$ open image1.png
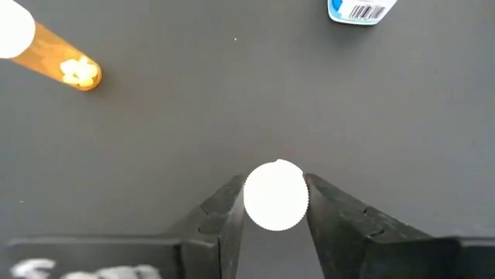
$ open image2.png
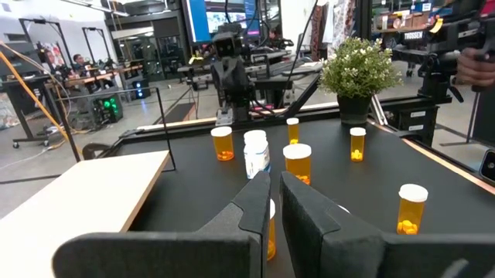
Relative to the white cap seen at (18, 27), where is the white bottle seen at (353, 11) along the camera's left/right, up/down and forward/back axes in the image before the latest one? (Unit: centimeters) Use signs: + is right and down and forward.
(+17.2, -2.6, +3.7)
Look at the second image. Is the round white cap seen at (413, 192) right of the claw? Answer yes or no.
Yes.
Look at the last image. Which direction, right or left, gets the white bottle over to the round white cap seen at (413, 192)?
right
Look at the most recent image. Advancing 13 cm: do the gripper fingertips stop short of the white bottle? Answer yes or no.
Yes.
